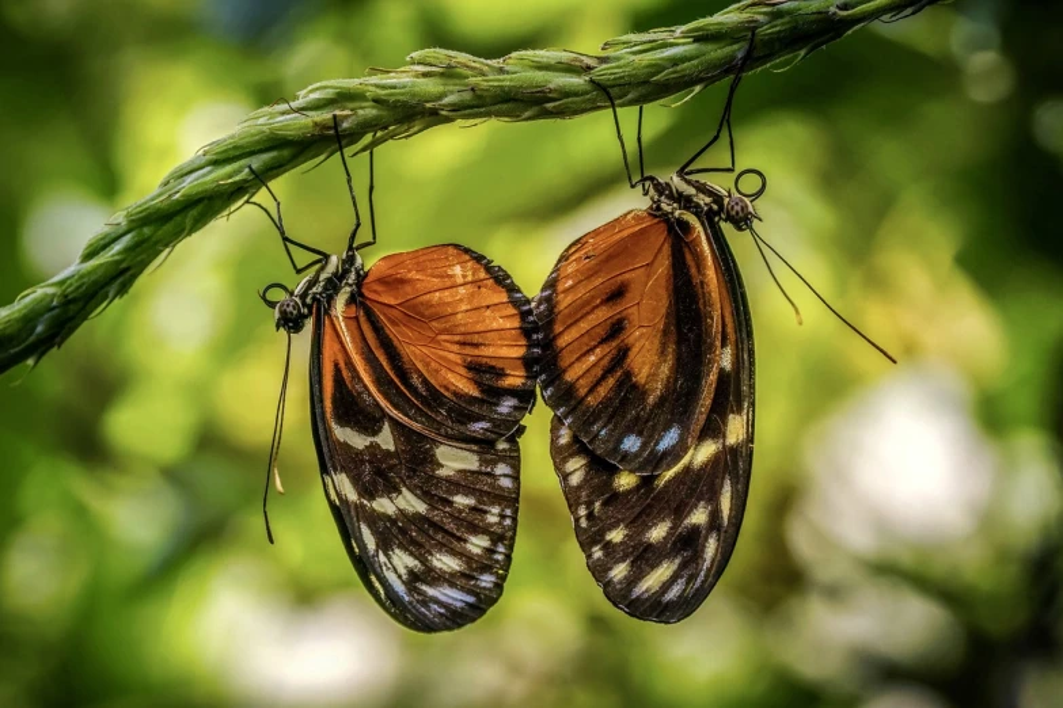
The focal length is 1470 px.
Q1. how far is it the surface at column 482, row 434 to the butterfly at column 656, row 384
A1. Roughly 2.0 cm.

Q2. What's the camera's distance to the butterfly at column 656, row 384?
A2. Roughly 15.8 cm.

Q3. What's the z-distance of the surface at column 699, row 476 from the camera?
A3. Roughly 16.4 cm.

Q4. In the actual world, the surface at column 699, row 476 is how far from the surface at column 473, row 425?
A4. Roughly 2.8 cm.

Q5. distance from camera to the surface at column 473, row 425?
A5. Roughly 15.4 cm.

